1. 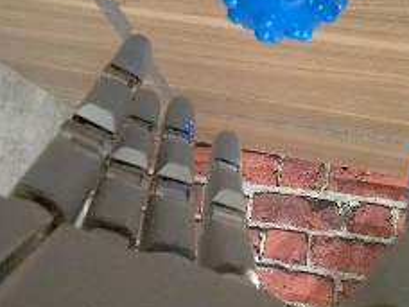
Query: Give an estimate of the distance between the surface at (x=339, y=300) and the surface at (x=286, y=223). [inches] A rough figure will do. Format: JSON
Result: {"result_in": 7}
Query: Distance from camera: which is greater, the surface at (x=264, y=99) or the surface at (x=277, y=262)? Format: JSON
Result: {"result": "surface at (x=277, y=262)"}
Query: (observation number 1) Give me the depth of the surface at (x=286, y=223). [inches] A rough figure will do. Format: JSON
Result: {"result_in": 32}
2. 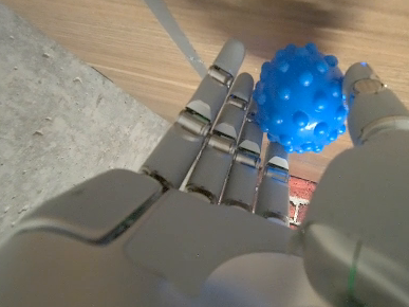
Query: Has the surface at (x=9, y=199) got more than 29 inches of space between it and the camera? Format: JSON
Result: {"result": false}
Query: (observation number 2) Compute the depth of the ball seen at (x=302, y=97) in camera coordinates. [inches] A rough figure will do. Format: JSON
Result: {"result_in": 4}
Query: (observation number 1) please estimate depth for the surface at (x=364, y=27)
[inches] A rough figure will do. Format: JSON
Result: {"result_in": 10}
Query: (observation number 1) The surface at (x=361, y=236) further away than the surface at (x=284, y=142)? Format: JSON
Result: {"result": true}
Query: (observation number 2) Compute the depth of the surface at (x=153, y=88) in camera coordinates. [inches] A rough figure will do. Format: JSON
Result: {"result_in": 15}
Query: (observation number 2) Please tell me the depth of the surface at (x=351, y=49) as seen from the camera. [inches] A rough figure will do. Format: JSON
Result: {"result_in": 5}
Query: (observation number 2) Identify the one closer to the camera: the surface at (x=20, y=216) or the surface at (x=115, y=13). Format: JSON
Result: {"result": "surface at (x=115, y=13)"}
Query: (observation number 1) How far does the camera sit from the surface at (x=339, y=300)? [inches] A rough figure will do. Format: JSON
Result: {"result_in": 30}
